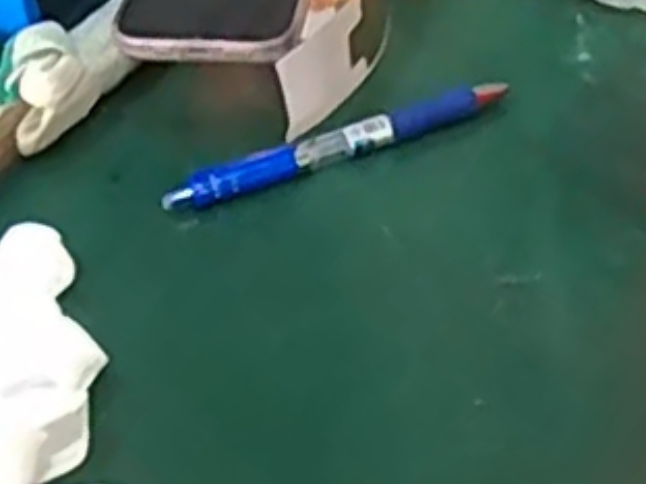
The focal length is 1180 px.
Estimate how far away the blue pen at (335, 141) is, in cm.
46.4
